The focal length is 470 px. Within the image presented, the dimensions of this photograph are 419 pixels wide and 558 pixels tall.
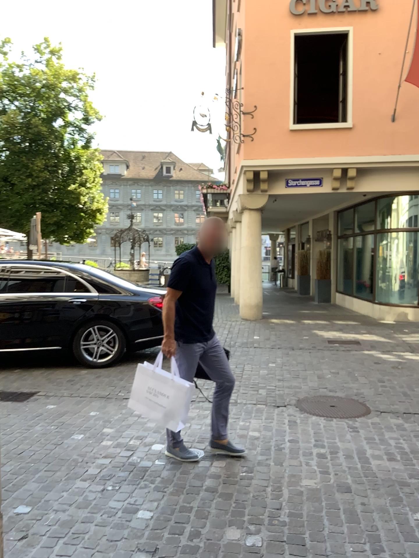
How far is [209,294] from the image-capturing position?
132 inches

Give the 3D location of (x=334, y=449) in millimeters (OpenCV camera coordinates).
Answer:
(960, 1336, 3643)

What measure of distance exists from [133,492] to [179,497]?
0.29 metres

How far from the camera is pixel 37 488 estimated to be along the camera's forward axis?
2979 mm

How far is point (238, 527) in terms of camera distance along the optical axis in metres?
2.54

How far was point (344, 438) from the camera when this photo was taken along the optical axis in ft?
12.7

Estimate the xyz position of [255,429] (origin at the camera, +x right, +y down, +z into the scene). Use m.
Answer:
(0.39, 1.31, 4.04)

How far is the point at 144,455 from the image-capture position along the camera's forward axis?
3.49m

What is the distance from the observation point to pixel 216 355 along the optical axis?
11.3ft

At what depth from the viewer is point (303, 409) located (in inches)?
180

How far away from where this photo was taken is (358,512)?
271 centimetres

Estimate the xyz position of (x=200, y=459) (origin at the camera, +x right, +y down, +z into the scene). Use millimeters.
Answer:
(-70, 1324, 3393)

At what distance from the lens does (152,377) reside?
3236 millimetres

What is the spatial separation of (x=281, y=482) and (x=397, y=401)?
233 cm

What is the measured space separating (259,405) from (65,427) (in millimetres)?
1854
